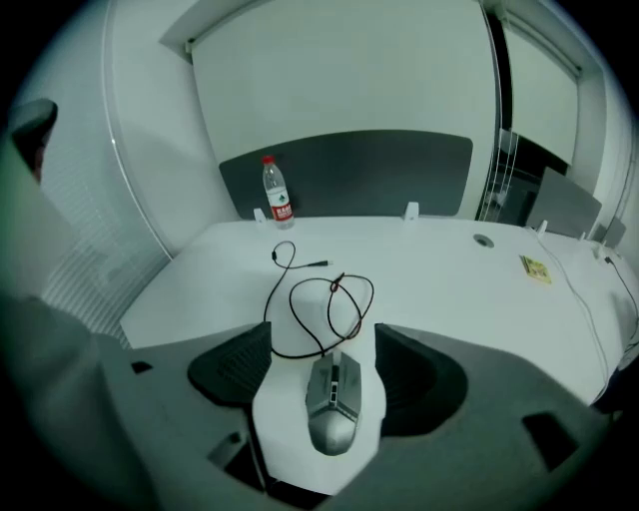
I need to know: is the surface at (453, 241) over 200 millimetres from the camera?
Yes
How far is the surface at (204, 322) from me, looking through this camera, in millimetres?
Looks like 248 millimetres.
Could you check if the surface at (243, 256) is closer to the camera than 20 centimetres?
No
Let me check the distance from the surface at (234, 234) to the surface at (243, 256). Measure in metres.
Close to 0.194 metres.
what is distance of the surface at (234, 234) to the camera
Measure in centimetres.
I'd say 53.7 centimetres.
